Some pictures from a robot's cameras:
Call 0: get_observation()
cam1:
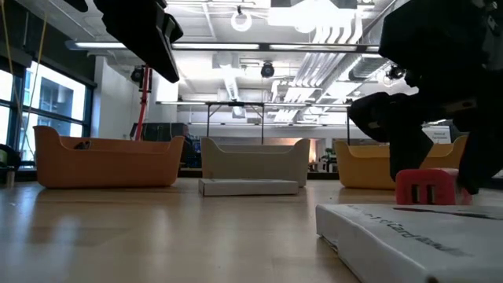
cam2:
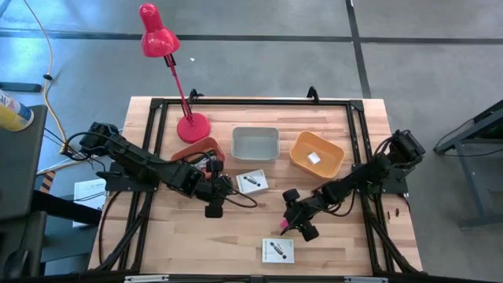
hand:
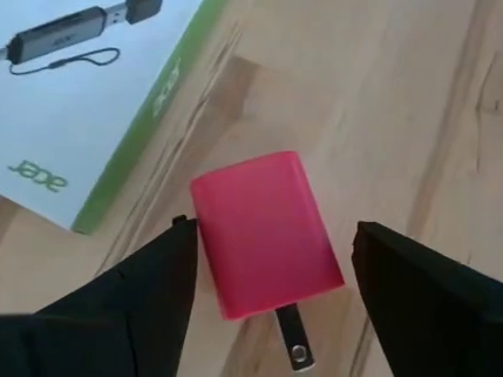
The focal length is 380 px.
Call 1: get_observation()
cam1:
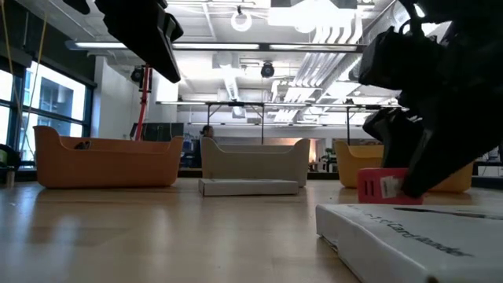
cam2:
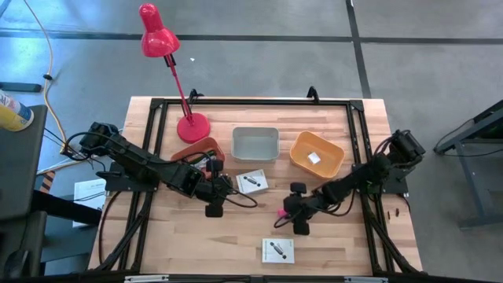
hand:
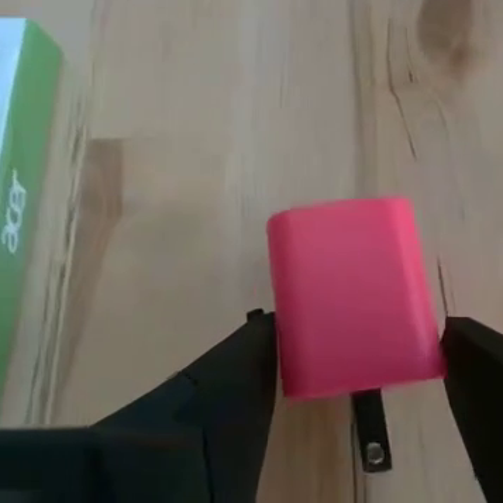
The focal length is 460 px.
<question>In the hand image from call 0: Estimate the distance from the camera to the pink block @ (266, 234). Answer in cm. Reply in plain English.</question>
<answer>The depth is 9.9cm.</answer>
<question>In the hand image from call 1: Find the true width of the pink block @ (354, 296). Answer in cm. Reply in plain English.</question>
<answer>Roughly 3.2cm.</answer>
